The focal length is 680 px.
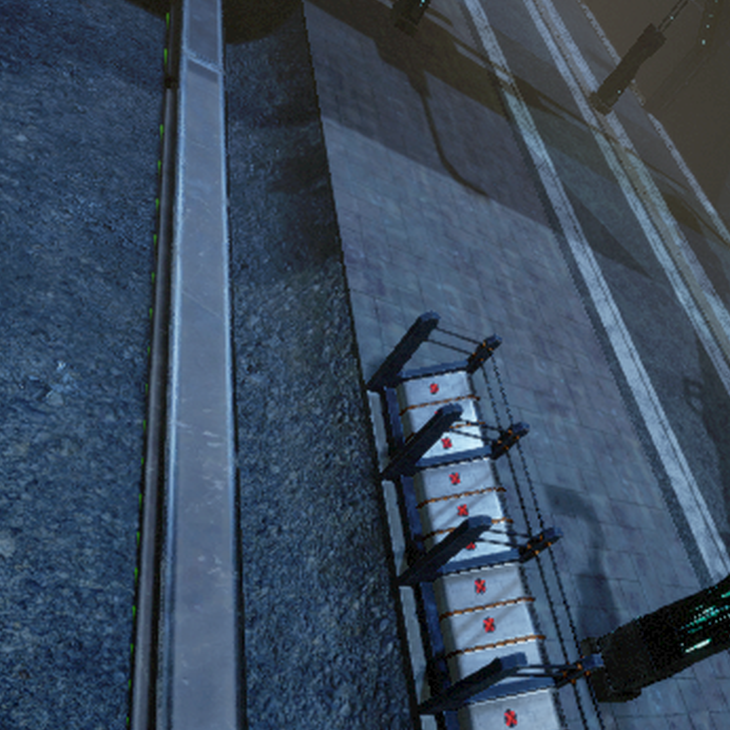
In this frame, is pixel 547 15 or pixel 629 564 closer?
pixel 629 564

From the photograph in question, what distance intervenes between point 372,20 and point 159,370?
1081 cm

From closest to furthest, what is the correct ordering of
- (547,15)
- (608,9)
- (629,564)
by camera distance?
(629,564) → (547,15) → (608,9)

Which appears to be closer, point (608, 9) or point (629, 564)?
point (629, 564)

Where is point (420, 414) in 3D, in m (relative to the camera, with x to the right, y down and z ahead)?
(0.64, 0.58, 7.36)

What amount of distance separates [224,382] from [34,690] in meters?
3.31

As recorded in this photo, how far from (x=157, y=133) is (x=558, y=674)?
9.37 metres

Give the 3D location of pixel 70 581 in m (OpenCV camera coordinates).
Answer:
(-2.52, 1.92, 5.98)

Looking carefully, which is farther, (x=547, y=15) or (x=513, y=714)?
(x=547, y=15)

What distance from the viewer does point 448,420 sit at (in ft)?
20.7

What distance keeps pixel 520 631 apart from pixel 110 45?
1077 cm

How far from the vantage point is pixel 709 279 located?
56.4 ft

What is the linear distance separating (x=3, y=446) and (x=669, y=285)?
1374 centimetres

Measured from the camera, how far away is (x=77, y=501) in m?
6.51

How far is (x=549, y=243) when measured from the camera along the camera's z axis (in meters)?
13.1

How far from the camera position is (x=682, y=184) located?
71.0 feet

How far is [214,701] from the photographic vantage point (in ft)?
16.7

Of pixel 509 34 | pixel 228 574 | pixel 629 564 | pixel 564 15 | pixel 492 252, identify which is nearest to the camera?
pixel 228 574

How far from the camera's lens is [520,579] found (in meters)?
5.96

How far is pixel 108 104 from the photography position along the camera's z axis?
1081 centimetres

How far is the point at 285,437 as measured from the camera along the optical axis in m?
7.82

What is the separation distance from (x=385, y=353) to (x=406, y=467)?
1977 mm

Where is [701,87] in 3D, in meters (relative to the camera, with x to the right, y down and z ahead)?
(11.88, -9.51, 24.17)
